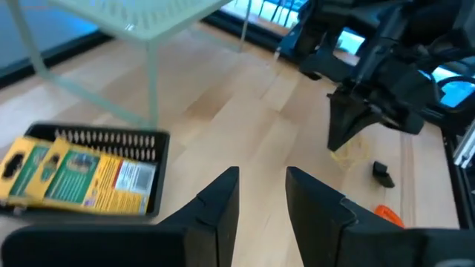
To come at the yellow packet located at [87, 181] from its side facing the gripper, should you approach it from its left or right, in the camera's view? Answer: right
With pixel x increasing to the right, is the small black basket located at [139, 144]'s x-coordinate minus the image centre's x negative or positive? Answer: negative
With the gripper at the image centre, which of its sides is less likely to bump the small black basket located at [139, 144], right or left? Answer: right
